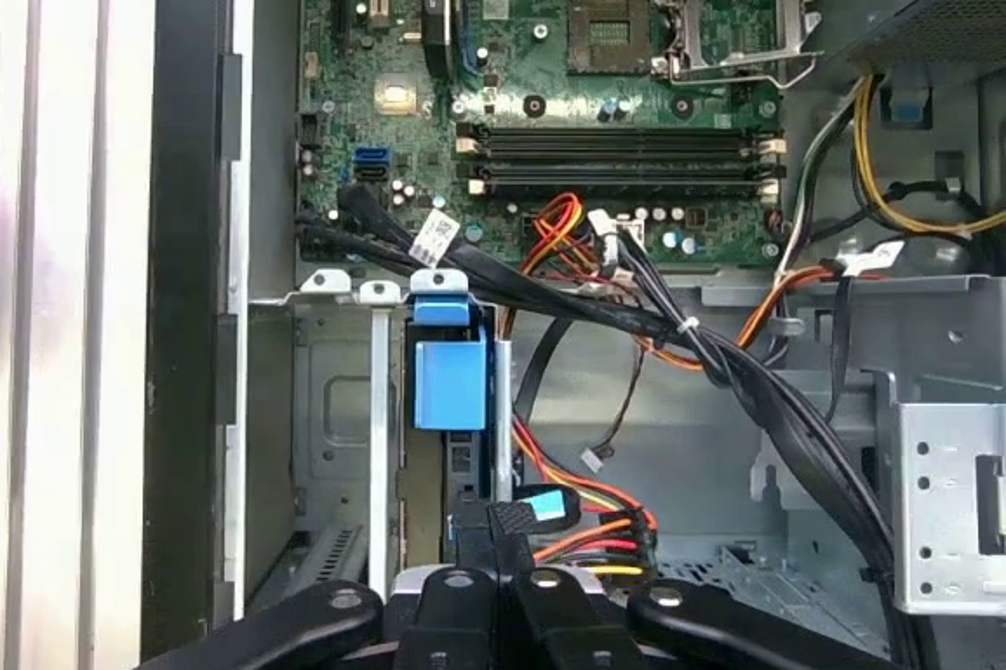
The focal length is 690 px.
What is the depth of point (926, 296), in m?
0.238
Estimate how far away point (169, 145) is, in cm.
19.6
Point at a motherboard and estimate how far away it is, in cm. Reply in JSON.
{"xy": [489, 73], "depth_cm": 35.5}
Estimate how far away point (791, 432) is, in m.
0.243
